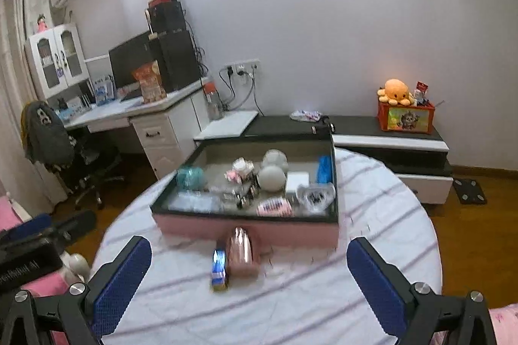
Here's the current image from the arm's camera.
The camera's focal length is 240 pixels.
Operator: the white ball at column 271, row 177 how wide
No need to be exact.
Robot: about 2 in
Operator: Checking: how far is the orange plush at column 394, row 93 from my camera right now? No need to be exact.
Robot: about 40 in
